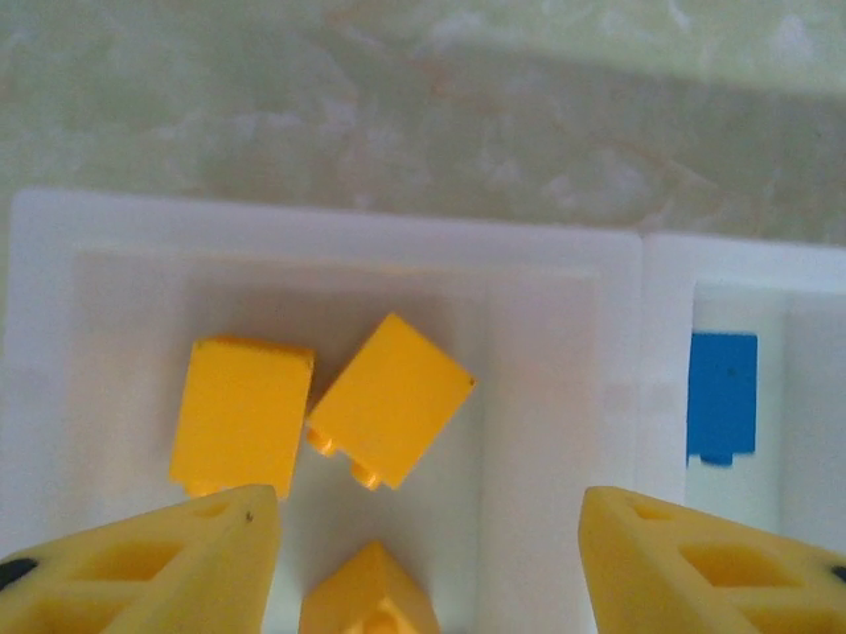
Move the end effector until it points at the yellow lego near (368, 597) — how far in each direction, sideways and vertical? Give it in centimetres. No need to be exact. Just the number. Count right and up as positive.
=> (-2, -7)
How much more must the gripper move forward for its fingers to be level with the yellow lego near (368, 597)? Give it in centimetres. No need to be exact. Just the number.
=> 2
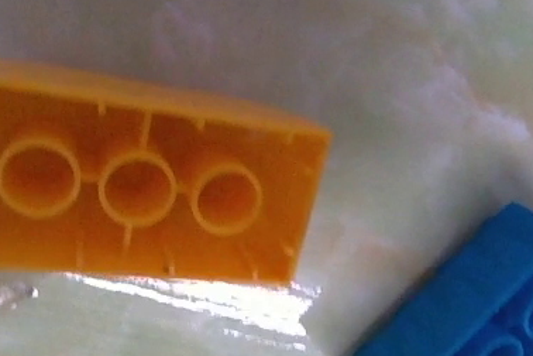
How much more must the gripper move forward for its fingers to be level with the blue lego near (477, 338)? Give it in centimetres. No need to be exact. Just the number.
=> 3
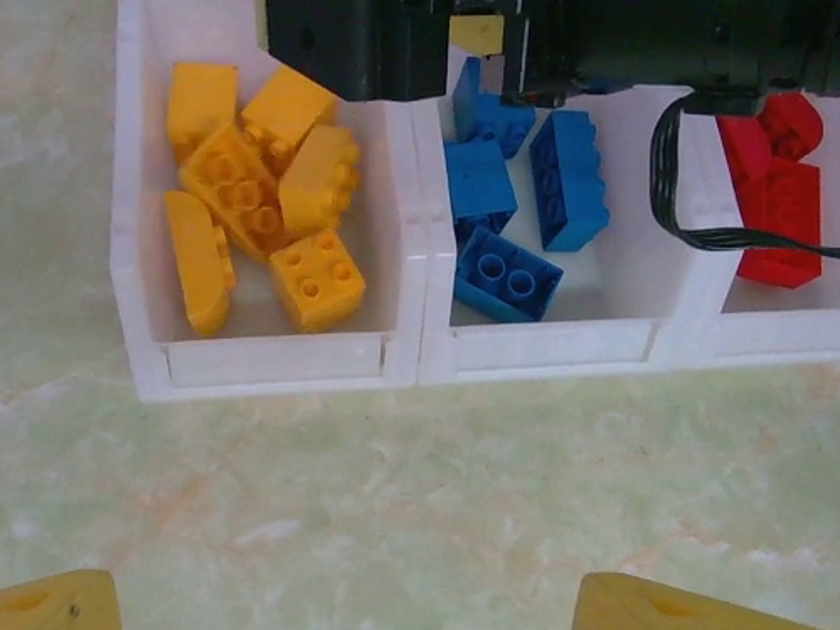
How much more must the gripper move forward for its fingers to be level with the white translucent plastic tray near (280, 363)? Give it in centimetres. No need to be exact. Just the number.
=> 17
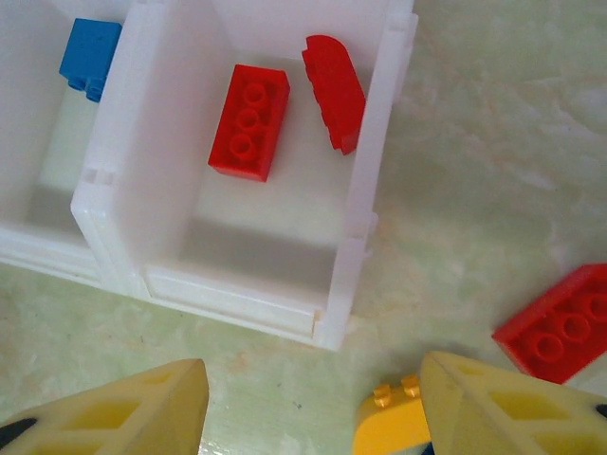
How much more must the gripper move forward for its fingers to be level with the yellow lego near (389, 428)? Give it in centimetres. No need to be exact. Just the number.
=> 5
